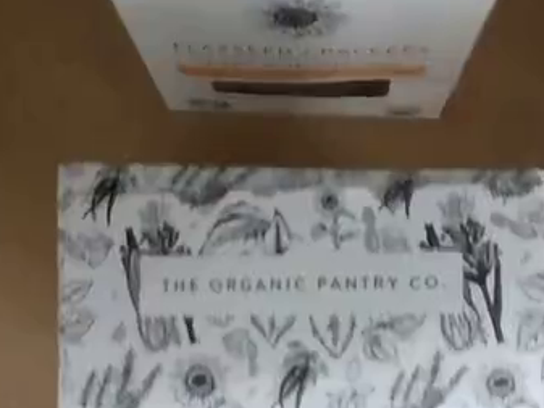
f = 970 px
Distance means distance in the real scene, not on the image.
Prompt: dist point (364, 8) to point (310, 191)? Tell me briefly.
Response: Point (364, 8) and point (310, 191) are 10.2 cm apart.

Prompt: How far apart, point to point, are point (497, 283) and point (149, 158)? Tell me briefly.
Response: The distance separating point (497, 283) and point (149, 158) is roughly 23.3 cm.

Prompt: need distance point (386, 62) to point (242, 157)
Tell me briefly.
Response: The 3D distance between point (386, 62) and point (242, 157) comes to 9.4 cm.

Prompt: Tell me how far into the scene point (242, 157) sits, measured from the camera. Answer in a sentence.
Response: In this image, the depth of point (242, 157) is roughly 43.3 cm.

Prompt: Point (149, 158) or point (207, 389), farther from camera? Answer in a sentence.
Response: Of point (149, 158) and point (207, 389), the one farther from the camera is point (149, 158).

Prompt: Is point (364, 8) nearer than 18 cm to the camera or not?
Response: no

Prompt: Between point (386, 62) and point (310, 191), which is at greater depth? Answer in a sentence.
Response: Of point (386, 62) and point (310, 191), the more remote from the camera is point (386, 62).

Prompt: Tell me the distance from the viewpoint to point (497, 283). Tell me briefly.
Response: The distance between the lens and point (497, 283) is 22.7 cm.

